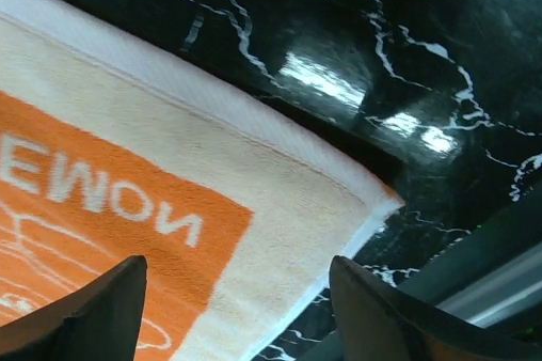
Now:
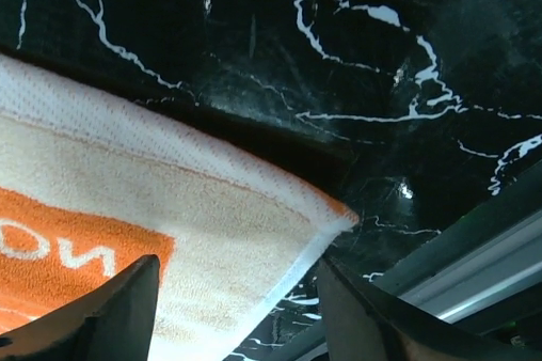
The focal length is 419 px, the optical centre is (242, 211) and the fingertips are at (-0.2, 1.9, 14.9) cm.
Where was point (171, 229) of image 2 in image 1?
[253, 203]
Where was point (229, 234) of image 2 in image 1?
[299, 213]
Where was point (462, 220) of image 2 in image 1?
[488, 226]
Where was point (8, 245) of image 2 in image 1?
[120, 205]
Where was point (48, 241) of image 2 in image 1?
[152, 206]
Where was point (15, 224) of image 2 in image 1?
[132, 187]
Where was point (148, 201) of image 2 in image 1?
[243, 176]
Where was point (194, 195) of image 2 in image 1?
[279, 175]
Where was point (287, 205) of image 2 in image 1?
[349, 190]
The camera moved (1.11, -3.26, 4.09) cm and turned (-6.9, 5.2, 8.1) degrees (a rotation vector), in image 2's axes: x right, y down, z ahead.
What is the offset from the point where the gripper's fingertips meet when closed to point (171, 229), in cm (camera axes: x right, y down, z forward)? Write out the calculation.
Same point in image 1: (253, 203)
Lens distortion: small
Without the rotation = (253, 203) rotated by (6.9, -5.2, -8.1) degrees = (210, 153)
Disparity in y = 153 − 229 = -76 px
Pixels from centre = 153 − 211 = -58 px
Depth = (focal length × move down − pixels from centre × move ahead) / disparity = (419 × (-3.26) − (-58) × 4.09) / (-76) = (-1365.94 − (-237.22)) / (-76) = -1128.72 / (-76) = 14.9 cm
Right of the camera = (x − centre x) × depth / focal length = (171 − 242) × 14.9 / 419 = -2.5 cm
Down from the camera = (y − centre y) × depth / focal length = (229 − 211) × 14.9 / 419 = 0.6 cm
Offset = (right, down, depth) − fingertips = (-2.5, 0.6, 14.9) − (-0.2, 1.9, 14.9) = (-2.3, -1.3, 0.0) cm
Is that point where the fingertips would close? maybe
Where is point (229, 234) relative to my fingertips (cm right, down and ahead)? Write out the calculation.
Same point in image 1: (299, 213)
Lens distortion: small
Without the rotation = (299, 213) rotated by (6.9, -5.2, -8.1) degrees = (257, 157)
Disparity in y = 157 − 234 = -77 px
Pixels from centre = 157 − 211 = -54 px
Depth = (focal length × move down − pixels from centre × move ahead) / disparity = (419 × (-3.26) − (-54) × 4.09) / (-77) = (-1365.94 − (-220.86)) / (-77) = -1145.08 / (-77) = 14.9 cm
Right of the camera = (x − centre x) × depth / focal length = (229 − 242) × 14.9 / 419 = -0.5 cm
Down from the camera = (y − centre y) × depth / focal length = (234 − 211) × 14.9 / 419 = 0.8 cm
Offset = (right, down, depth) − fingertips = (-0.5, 0.8, 14.9) − (-0.2, 1.9, 14.9) = (-0.3, -1.1, 0.0) cm
Is that point where the fingertips would close? maybe
